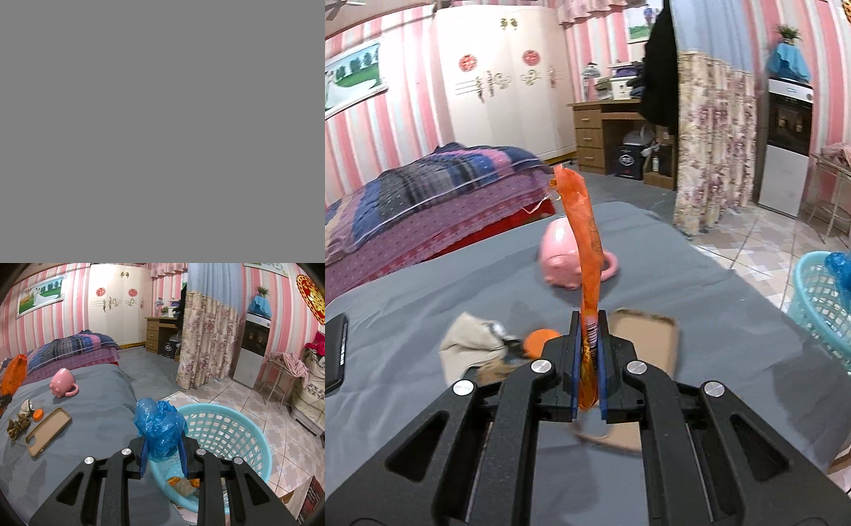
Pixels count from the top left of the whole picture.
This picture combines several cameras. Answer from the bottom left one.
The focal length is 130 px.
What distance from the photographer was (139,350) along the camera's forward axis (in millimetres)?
2530

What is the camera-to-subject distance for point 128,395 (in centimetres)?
36.0

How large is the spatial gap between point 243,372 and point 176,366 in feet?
3.226

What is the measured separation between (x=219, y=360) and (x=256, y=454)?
1.303 m

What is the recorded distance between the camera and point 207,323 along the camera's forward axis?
2.999ft

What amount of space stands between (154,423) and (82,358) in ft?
4.182

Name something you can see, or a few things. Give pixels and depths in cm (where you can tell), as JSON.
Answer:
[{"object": "brown scrap", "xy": [17, 426]}, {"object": "turquoise mesh basket", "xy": [233, 425]}, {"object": "crumpled blue plastic bag", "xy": [160, 425], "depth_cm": 9.6}, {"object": "pink pig mug", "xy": [62, 383], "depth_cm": 27.9}, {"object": "orange cap", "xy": [38, 415]}, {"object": "crumpled tissue", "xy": [26, 406]}]

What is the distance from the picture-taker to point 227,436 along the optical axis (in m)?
0.300

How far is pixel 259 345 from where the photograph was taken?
1153 mm

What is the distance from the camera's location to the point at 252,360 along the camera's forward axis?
4.193 ft

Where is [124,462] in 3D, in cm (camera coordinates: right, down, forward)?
(-2.3, 4.1, 6.5)

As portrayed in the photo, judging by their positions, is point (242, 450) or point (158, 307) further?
point (158, 307)

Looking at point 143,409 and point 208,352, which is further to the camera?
point 208,352

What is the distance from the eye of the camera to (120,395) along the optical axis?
32.1 cm

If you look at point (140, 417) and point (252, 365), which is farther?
point (252, 365)

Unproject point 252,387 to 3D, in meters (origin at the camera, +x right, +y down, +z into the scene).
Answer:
(1.244, -0.113, 1.411)

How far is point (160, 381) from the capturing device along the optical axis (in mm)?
1424

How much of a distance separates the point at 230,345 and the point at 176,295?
1770mm
